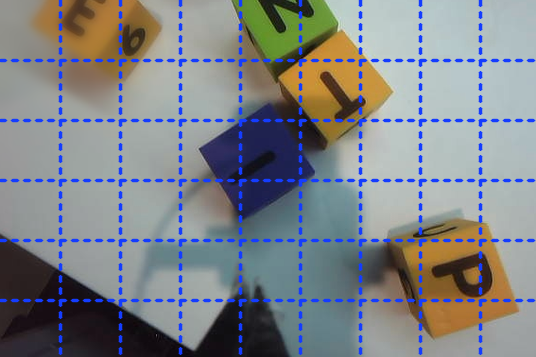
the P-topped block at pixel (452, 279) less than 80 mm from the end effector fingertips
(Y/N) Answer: N.
